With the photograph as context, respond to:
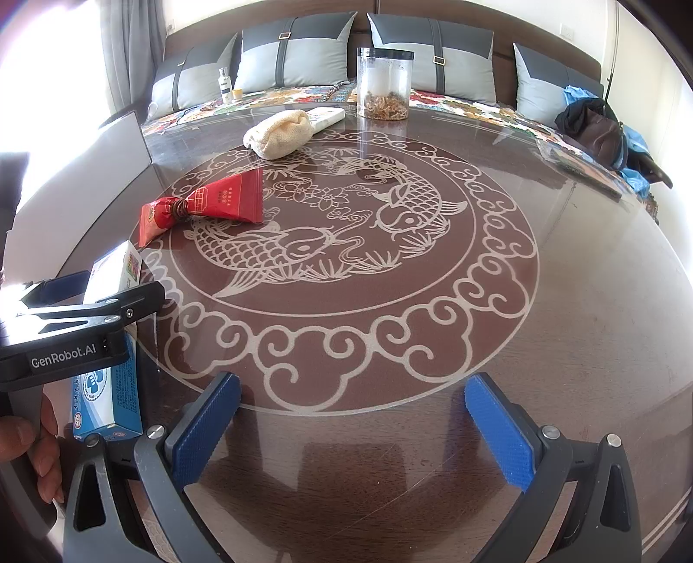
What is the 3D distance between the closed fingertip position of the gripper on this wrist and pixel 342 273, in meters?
0.06

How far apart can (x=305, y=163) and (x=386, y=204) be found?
10.4cm

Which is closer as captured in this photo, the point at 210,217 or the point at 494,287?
the point at 494,287

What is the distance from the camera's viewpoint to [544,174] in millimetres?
261

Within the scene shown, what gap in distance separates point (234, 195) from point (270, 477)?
180 millimetres

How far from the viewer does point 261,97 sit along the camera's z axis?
783mm

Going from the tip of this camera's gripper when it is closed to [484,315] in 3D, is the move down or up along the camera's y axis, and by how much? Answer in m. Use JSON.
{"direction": "up", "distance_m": 0.026}

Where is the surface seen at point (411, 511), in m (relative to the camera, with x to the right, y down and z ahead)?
(0.024, 0.087, 0.081)

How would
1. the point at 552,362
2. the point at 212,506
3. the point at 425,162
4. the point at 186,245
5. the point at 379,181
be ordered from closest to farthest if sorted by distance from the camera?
the point at 212,506
the point at 552,362
the point at 186,245
the point at 379,181
the point at 425,162

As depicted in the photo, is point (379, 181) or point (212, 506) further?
point (379, 181)

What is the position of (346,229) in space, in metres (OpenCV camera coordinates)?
(-0.003, -0.046, 0.176)

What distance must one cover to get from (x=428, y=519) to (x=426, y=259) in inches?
5.59

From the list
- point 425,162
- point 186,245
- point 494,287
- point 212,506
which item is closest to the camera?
point 212,506

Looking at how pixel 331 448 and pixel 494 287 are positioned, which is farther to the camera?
pixel 494 287

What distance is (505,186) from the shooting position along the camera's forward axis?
0.737 ft

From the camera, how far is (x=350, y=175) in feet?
0.73

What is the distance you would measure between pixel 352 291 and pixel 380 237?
48 millimetres

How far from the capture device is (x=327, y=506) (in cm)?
8.3

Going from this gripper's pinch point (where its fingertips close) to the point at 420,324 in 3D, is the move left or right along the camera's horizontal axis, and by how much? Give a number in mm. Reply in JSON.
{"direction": "right", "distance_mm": 34}

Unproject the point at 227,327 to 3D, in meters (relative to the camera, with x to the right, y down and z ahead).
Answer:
(-0.066, 0.016, 0.132)

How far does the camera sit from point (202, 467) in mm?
67

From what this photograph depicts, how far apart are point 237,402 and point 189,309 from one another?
0.227 ft

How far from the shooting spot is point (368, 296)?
5.66 inches

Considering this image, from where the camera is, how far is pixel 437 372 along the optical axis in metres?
0.12

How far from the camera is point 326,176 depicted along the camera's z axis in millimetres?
221

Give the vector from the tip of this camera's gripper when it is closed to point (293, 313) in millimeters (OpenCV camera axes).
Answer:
(-31, -28, 8)
